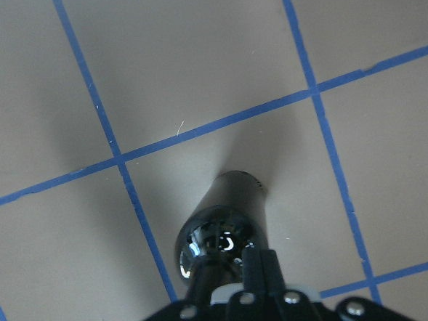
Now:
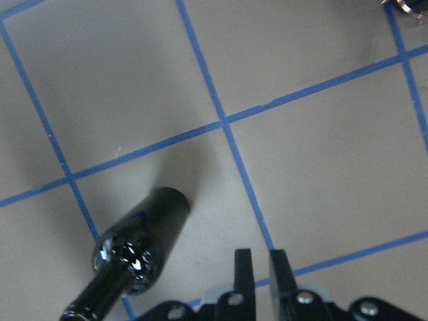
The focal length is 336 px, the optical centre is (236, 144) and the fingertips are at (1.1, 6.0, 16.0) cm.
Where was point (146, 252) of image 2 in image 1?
[249, 243]
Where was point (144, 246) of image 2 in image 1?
[245, 235]
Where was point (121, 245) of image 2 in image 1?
[216, 234]
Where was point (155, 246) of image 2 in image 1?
[258, 235]
